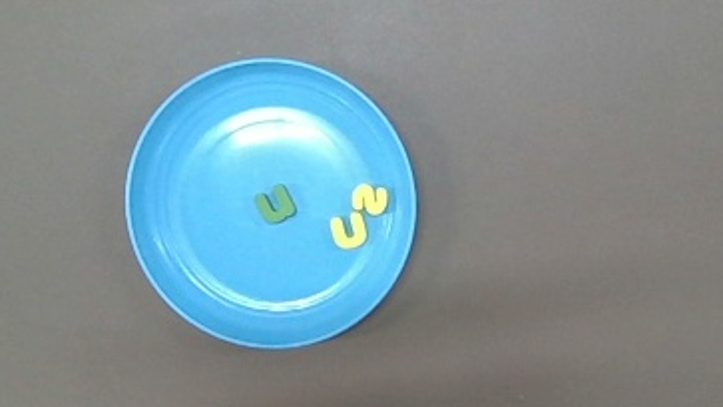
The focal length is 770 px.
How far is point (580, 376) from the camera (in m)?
0.568
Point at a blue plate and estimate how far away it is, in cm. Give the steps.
Pixel: (271, 184)
Endpoints: (126, 204), (415, 204)
Apparent size = 415 - 126 = 289 px
Physical size ≈ 19.7 cm
Distance = focal length · physical size / apparent size = 770 · 19.7 / 289 = 52.5 cm
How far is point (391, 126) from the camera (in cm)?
54.2
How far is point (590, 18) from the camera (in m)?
0.532
